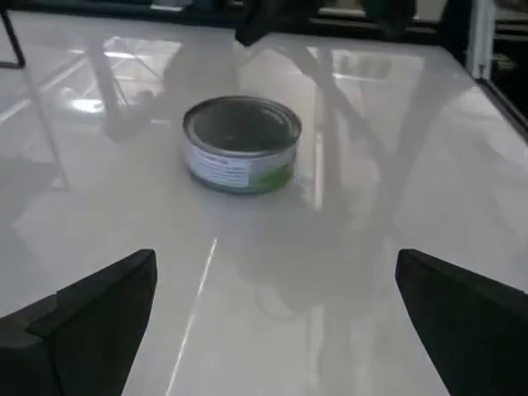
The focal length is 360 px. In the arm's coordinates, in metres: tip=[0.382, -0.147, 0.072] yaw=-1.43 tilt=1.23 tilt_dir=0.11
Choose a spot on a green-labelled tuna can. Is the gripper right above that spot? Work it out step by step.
Green-labelled tuna can: pixel (241, 128)
Where the gripper would land: (253, 377)
Error right in the picture: about -0.011 m
Error up in the picture: about 0.158 m
Picture right, in the arm's axes = (cos(yaw), sin(yaw)) = (cos(-1.43), sin(-1.43)) = (0.140, -0.990)
Picture up, in the arm's axes = (-sin(yaw), cos(yaw)) = (0.990, 0.140)
Move = error right * picture right + error up * picture up = -0.011 * (0.140, -0.990) + 0.158 * (0.990, 0.140) = (0.155, 0.033) m
New position = tip + move = (0.382, -0.147) + (0.155, 0.033) = (0.537, -0.114) m
Length of the move = sqrt(0.155^2 + 0.033^2) = 0.158 m
Lined up (within 0.02 m)? 0.158 >= 0.02, so no
